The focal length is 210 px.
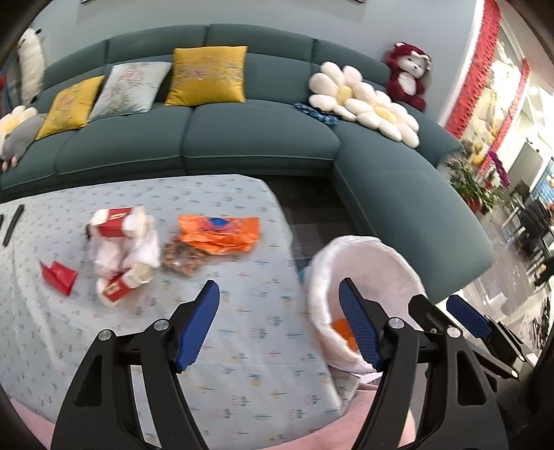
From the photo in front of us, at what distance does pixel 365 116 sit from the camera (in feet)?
3.569

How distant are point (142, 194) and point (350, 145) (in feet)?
2.816

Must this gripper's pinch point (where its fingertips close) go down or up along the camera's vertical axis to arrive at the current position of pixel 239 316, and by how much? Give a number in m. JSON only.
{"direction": "down", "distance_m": 0.100}

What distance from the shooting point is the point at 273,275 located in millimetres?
352

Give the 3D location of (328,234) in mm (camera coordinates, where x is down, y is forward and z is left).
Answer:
(46, 1053, -256)

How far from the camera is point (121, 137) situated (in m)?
0.666

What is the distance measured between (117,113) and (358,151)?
120.5cm

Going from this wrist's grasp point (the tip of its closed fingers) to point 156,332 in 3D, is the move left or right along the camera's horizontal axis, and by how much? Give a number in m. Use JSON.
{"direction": "left", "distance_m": 0.051}

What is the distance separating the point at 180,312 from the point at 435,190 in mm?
1019

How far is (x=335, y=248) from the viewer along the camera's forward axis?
36.1 cm

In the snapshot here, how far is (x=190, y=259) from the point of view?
0.327 metres

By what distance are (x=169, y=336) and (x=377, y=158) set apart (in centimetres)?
95.6

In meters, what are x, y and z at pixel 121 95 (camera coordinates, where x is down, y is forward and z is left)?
(-0.666, 0.719, 0.802)

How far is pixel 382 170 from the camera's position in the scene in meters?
0.770

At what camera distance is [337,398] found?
0.738ft

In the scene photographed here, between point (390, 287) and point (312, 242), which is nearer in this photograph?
point (390, 287)

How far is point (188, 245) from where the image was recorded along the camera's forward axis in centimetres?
33.9

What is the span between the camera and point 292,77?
1117 mm

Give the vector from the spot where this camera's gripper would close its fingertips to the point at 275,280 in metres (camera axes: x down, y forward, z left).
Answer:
(0.057, 0.215, 0.004)

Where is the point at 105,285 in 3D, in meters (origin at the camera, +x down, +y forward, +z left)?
(0.089, 0.227, 0.253)

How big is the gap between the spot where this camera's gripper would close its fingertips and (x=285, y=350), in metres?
0.201

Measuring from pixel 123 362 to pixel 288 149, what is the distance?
2.941 ft

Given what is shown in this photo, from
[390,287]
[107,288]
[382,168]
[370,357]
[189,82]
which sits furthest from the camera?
[189,82]

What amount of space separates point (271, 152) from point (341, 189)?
1.123 ft

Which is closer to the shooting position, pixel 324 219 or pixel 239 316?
pixel 239 316

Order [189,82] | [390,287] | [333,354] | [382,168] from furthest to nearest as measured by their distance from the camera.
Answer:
[189,82] > [382,168] > [390,287] > [333,354]

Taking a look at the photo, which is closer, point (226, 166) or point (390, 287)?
point (390, 287)
